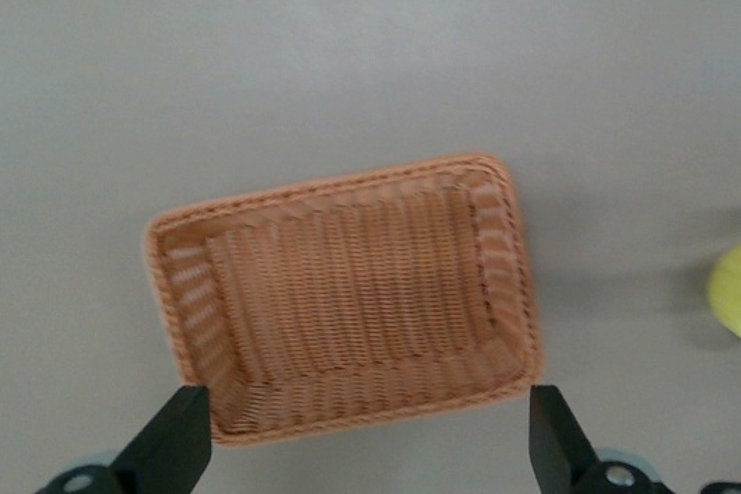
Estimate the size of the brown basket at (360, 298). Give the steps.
Actual span: about 34.0 cm
Edges: (170, 333), (528, 269)
Span in the image = sqrt((528 - 170)^2 + (333 - 269)^2) = 364 px
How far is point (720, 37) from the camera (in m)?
0.526
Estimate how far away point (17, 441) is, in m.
0.592
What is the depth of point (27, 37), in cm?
52.0
